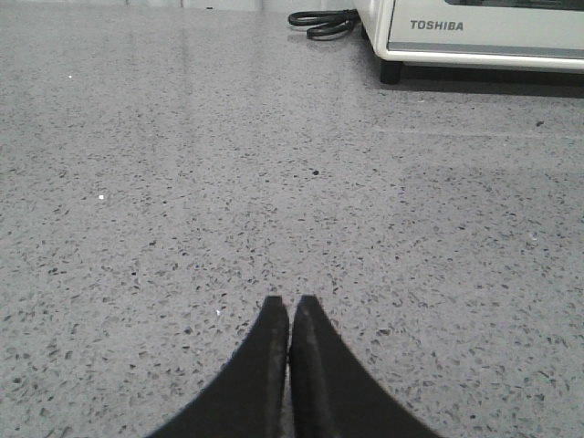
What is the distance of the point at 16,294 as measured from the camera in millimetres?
179

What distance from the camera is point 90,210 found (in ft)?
0.739

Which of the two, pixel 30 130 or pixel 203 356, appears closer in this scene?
pixel 203 356

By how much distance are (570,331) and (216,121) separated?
23.9 cm

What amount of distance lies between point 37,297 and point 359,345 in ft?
0.416

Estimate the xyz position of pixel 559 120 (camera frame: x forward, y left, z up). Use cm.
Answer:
(32.8, -19.4, 5.7)

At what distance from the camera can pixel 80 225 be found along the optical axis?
0.216 metres

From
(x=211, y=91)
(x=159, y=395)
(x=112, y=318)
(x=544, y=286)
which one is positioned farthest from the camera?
(x=211, y=91)

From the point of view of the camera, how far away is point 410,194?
0.804 feet

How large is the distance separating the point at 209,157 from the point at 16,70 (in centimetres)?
23.3

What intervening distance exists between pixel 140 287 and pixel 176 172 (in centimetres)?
9.0

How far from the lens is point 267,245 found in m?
0.207

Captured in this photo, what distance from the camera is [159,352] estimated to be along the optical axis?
159 millimetres

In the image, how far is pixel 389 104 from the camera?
0.348 metres

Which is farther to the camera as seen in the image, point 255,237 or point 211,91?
point 211,91

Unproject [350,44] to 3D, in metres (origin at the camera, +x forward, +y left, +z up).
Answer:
(0.484, -0.063, 0.166)

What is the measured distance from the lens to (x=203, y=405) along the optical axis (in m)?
0.064

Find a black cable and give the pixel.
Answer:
(321,23)
